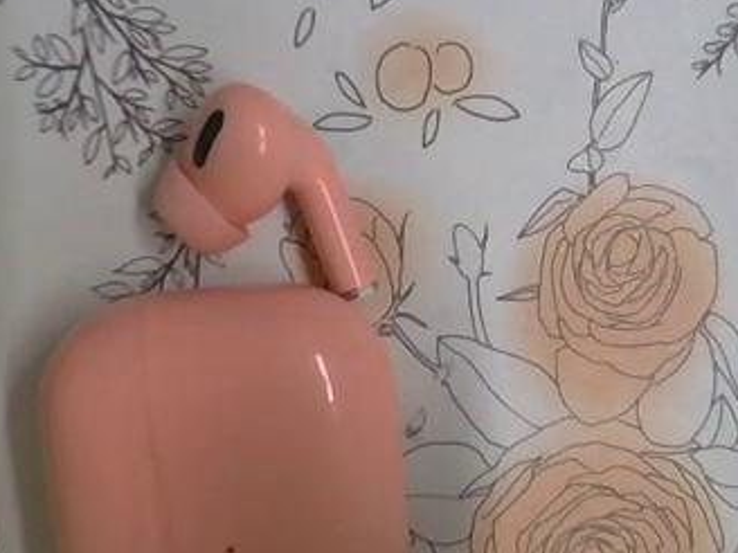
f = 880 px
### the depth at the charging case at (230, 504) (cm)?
10.1cm.

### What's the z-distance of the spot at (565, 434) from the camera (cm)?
Estimated at 12.8cm.

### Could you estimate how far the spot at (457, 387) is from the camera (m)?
I'd say 0.125m.

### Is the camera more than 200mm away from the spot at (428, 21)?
No

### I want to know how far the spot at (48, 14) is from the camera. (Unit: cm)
The spot at (48, 14) sits about 11.3cm away.

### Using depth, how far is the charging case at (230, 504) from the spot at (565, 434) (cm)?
I get 5.2cm.

